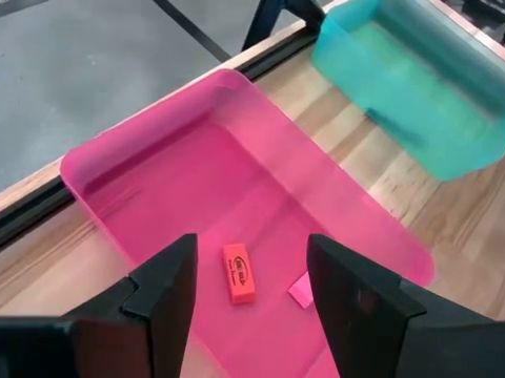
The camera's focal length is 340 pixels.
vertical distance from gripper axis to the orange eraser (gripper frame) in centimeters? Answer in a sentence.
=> In the wrist view, the vertical jog that puts the tool tip in line with the orange eraser is 11.4 cm down.
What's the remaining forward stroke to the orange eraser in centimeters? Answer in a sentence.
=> Along where the gripper points, the separation between its tips and the orange eraser is 15.7 cm.
